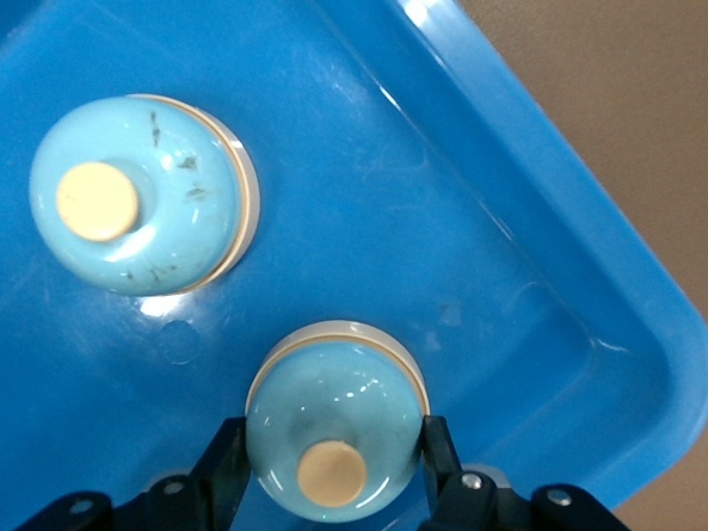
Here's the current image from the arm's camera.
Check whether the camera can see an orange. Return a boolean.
False
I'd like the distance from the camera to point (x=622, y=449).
About 5.6in from the camera.
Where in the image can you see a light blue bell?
(x=336, y=425)
